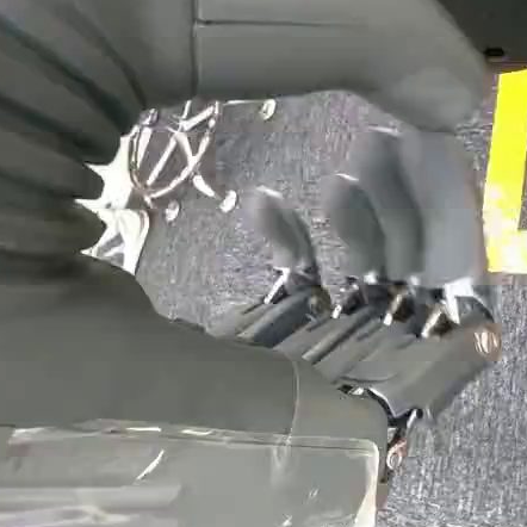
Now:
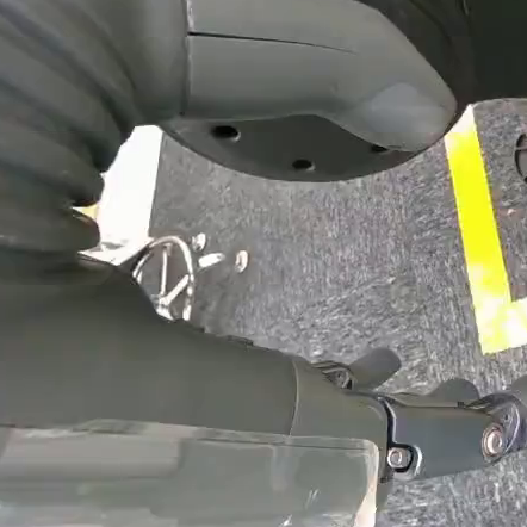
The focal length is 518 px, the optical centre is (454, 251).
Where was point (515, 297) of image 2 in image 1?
[522, 226]
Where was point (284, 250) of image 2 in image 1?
[312, 112]
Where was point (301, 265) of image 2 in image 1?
[324, 131]
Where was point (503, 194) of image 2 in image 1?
out of view
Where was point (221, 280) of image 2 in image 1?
[243, 121]
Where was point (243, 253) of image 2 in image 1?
[272, 101]
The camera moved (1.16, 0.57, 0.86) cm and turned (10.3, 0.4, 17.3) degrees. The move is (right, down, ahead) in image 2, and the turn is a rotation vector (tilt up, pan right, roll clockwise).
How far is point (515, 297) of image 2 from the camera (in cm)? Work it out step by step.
Match in image 1: (522, 226)
Lens distortion: small
Corrected for the turn = (522, 226) rotated by (-10.3, -0.4, -17.3) degrees = (522, 299)
Disparity in x = 522 − 515 = 7 px, too small to triangulate
Depth ≈ 80.4 cm
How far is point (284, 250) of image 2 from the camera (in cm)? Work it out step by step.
Match in image 1: (312, 112)
Lens distortion: small
Corrected for the turn = (312, 112) rotated by (-10.3, -0.4, -17.3) degrees = (291, 254)
Disparity in x = 291 − 284 = 7 px, too small to triangulate
Depth ≈ 112.6 cm
